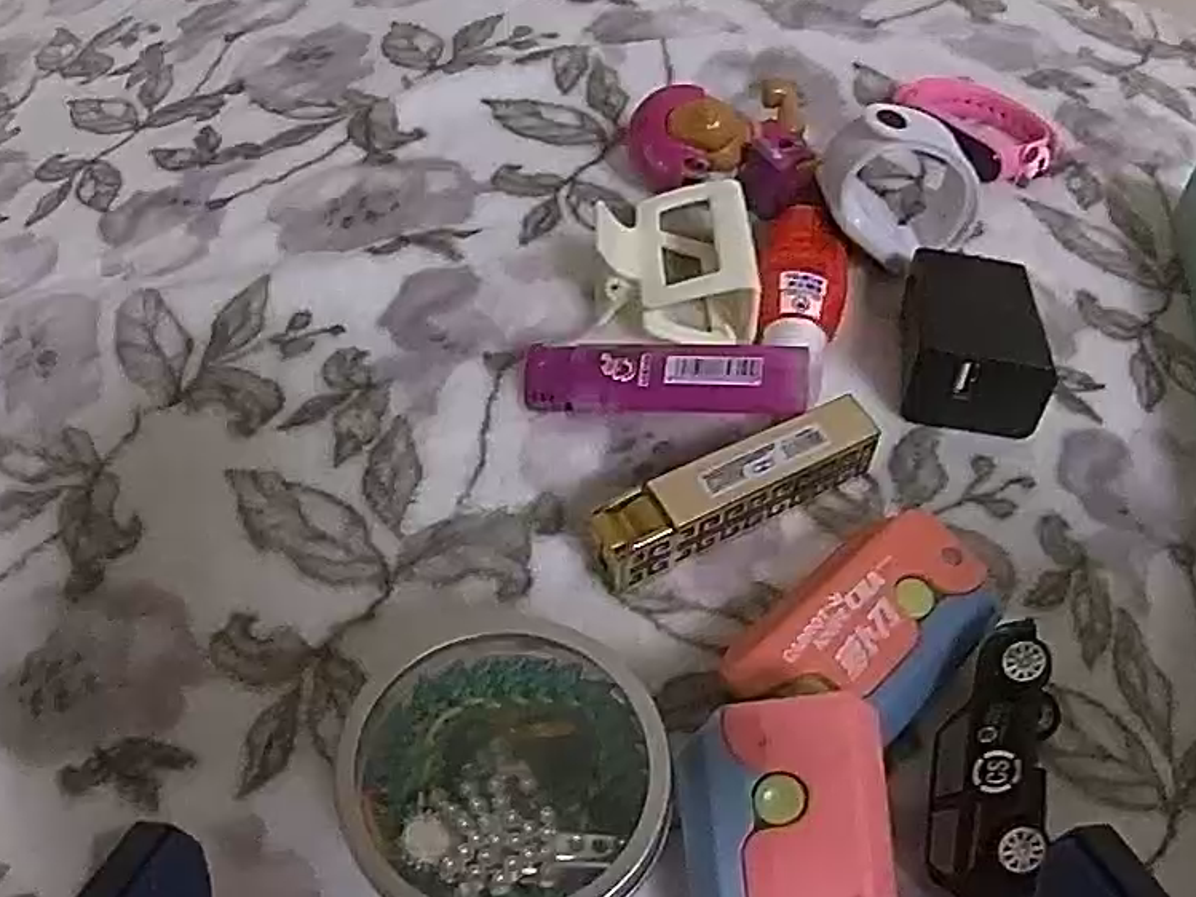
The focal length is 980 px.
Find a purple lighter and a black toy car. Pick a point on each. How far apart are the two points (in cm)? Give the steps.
Purple lighter: pixel (590, 374), depth ≈ 27.0 cm
Black toy car: pixel (989, 755), depth ≈ 19.8 cm
Difference in the image plane ≈ 12.8 cm
Depth difference = 27.0 − 19.8 = 7.2 cm
Straight-line distance = √(difference in the image plane² + depth difference²) = √(12.8² + 7.2²) = 14.7 cm
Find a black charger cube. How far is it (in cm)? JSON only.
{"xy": [981, 367], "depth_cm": 25.7}
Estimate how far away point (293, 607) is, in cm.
24.6
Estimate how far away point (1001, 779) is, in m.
0.194
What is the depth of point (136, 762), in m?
0.223
